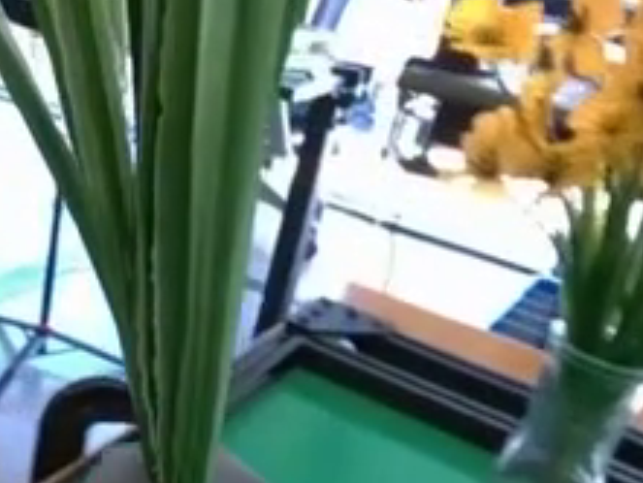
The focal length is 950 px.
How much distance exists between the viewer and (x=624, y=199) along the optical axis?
0.37 metres

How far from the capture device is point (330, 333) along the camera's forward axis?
2.231ft

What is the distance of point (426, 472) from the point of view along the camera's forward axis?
0.57m

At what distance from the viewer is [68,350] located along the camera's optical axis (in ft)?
7.78

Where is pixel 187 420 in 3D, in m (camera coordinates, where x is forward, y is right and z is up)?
(0.091, -0.013, -0.017)

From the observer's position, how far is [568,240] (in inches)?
15.47

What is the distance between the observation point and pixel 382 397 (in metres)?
0.64

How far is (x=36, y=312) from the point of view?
2546 mm

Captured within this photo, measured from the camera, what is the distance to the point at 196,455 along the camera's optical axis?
0.302 ft

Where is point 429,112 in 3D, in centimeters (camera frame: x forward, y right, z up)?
(99.9, 9.8, 12.5)

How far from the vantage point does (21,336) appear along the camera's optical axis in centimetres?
241.1
